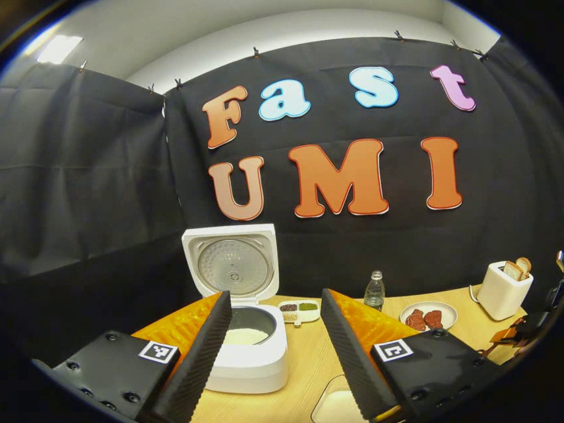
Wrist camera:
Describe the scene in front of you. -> Your two gripper fingers reach toward a light wooden table holding an open white rice cooker, a small dish with compartments, a glass bottle, a plate of reddish-brown food and a white container of utensils. Behind the table hangs a dark curtain with large colourful letters spelling "Fast UMI".
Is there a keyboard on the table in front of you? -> No, there isn't.
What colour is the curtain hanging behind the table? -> Black.
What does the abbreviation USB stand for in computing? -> Universal Serial Bus.
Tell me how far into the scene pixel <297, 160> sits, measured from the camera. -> 784 mm
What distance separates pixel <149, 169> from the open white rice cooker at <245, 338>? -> 972 mm
